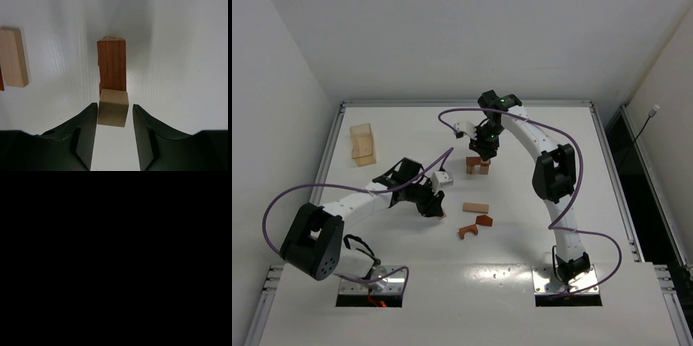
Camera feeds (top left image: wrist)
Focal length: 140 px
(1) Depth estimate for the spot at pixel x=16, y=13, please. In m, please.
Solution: That's 0.198 metres.
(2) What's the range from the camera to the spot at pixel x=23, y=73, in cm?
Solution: I'd estimate 22.6 centimetres.
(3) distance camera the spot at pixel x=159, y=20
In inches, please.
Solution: Around 7.8 inches.
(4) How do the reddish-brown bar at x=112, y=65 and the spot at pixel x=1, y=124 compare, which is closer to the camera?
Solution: That's the reddish-brown bar at x=112, y=65.
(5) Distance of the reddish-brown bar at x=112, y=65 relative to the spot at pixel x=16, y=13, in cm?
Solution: About 16.7 centimetres.
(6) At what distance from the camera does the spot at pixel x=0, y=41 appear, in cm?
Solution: It's 20.1 centimetres away.
